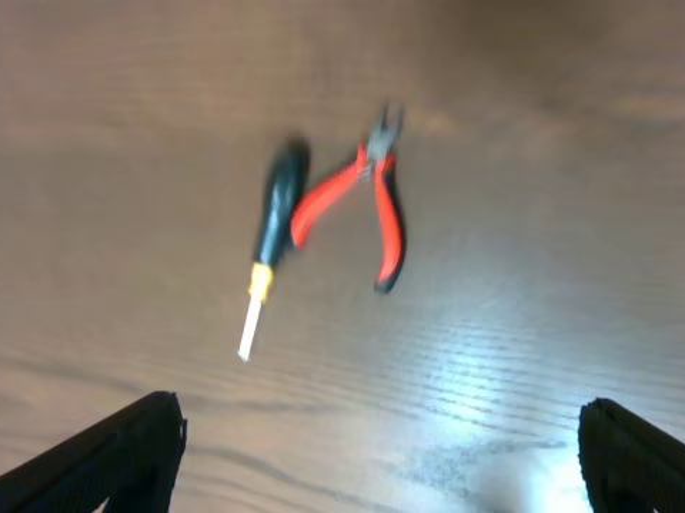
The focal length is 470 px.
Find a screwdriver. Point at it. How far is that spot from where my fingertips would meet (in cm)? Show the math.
Where the fingertips would meet: at (378, 420), depth ≈ 9.5 cm
Screwdriver: at (286, 183), depth ≈ 28.2 cm
Ahead = object depth − fingertip depth = 28.2 − 9.5 = 18.7 cm
Right of the fingertips ≈ -5.8 cm
Down from the fingertips ≈ -7.9 cm
Total distance = √(ahead² + right² + down²) = √(18.7² + (-5.8)² + (-7.9)²) = 21.1 cm
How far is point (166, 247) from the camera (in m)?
0.33
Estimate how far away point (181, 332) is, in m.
0.34
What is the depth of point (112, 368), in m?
0.37
